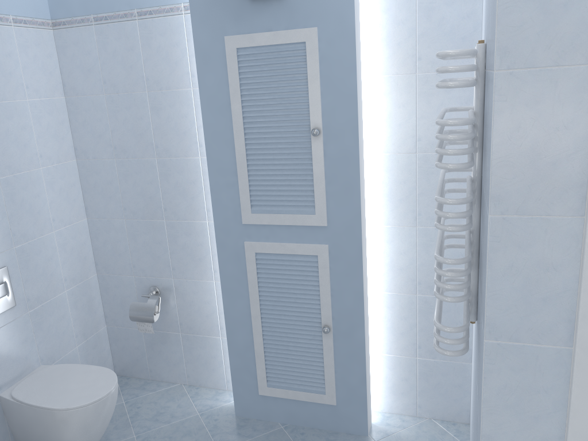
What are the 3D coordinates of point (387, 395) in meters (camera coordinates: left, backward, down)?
(-0.47, -2.58, 0.89)

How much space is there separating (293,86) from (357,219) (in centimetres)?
61

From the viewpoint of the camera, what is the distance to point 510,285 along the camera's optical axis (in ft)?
4.10

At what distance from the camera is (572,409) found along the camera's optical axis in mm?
1270

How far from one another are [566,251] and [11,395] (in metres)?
2.36

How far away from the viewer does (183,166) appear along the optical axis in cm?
258

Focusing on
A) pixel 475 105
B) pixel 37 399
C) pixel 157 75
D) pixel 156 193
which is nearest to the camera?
pixel 475 105

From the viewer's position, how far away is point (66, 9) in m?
2.54

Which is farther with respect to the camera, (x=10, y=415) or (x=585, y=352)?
(x=10, y=415)

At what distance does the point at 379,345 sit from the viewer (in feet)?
8.27

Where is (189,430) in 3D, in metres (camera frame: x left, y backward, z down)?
(0.53, -2.58, 1.06)

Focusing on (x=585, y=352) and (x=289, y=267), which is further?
(x=289, y=267)

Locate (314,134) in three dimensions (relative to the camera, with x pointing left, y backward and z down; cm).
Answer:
(-8, -208, -35)

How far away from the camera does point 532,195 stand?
1.18 m

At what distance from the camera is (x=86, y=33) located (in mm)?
2543

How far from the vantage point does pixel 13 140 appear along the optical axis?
239cm

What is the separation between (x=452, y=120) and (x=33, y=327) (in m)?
2.22

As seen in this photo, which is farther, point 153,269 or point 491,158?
point 153,269

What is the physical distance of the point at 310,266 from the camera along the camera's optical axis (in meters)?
2.30

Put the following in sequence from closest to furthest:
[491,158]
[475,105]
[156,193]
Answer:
[491,158] < [475,105] < [156,193]

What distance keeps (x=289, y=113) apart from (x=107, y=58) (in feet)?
3.52

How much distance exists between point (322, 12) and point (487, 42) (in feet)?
2.34

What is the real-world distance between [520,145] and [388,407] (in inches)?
72.2
